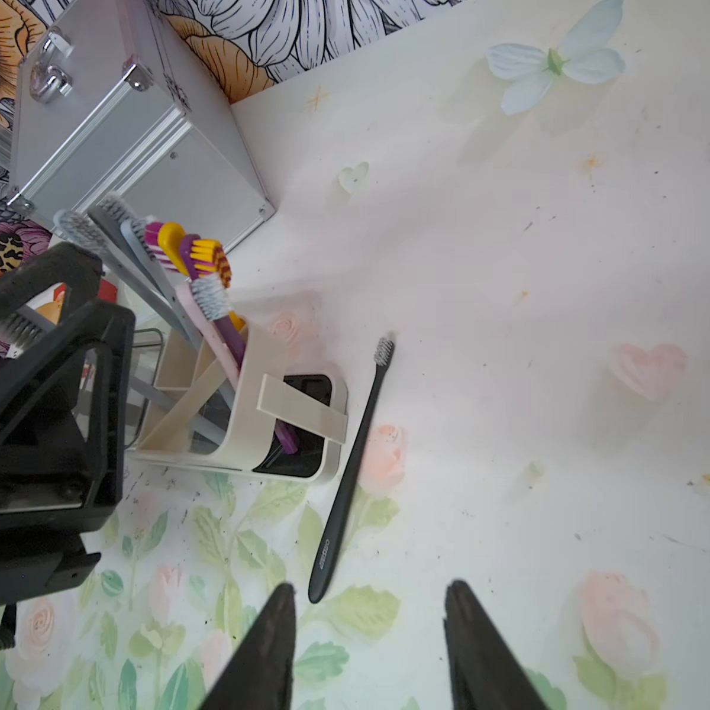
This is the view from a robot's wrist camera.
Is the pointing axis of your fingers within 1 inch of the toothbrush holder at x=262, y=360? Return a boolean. False
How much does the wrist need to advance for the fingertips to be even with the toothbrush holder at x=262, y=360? Close to 5.9 inches.
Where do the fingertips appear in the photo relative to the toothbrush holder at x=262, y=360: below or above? The fingertips appear below the toothbrush holder at x=262, y=360 in the photo.
